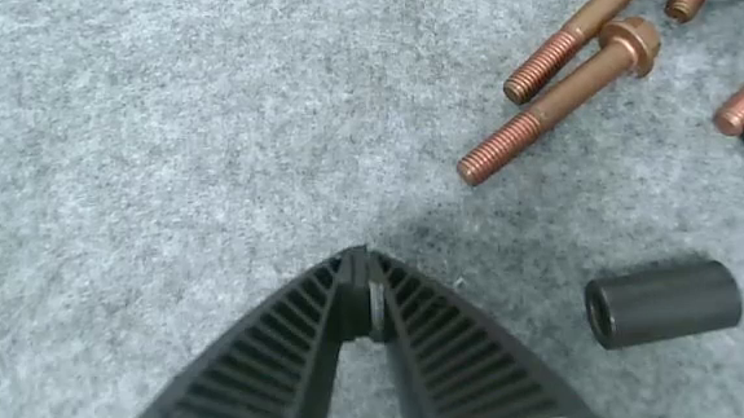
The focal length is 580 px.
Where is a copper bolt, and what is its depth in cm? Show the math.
Pixel: (630, 42)
Edges: (485, 181), (652, 25)
Span in the image = sqrt((652 - 485)^2 + (181 - 25)^2) = 229 px
Actual span: about 7.1 cm
Distance from the camera = focal length * actual span / span in the image = 580 * 7.1 / 229 = 18.0 cm
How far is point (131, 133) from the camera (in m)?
0.19
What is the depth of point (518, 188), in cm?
17.8
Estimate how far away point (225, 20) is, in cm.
20.8
